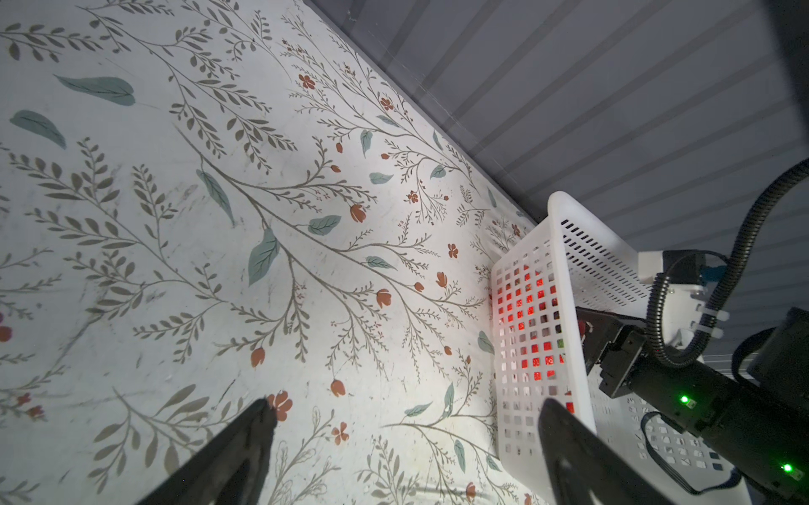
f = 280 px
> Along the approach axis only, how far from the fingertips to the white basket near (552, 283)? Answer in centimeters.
13.8 centimeters.
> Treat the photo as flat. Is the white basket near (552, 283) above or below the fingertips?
Above.
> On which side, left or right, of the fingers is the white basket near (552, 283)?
Right.
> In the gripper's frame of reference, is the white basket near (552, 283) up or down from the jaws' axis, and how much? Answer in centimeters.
Down: 4.0 centimeters.
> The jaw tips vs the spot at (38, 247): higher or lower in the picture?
Lower.
